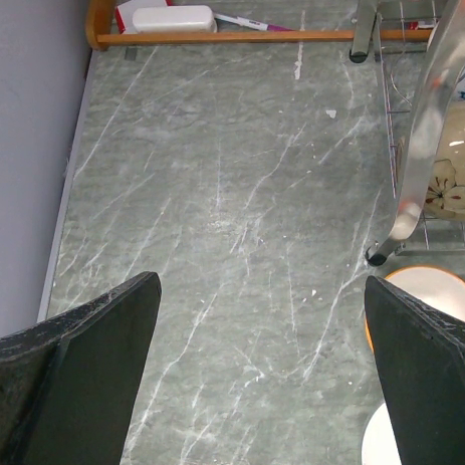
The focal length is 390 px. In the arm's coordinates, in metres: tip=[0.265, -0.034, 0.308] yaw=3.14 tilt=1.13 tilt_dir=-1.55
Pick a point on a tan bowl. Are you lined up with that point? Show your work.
Tan bowl: at (458, 180)
Going straight down, the gripper lands at: (284, 320)
Error right in the image ≈ 0.150 m
Error up in the image ≈ 0.107 m
Image right, in the arm's axes = (cos(yaw), sin(yaw)) = (cos(3.14), sin(3.14)) = (-1.000, 0.002)
Image up, in the arm's axes = (-sin(yaw), cos(yaw)) = (-0.002, -1.000)
Move = error right * image right + error up * image up = 0.150 * (-1.000, 0.002) + 0.107 * (-0.002, -1.000) = (-0.150, -0.107) m
New position = tip + move = (0.265, -0.034) + (-0.150, -0.107) = (0.115, -0.141) m
Length of the move = sqrt((-0.150)^2 + (-0.107)^2) = 0.184 m
Lined up (within 0.02 m)? 0.184 >= 0.02, so no
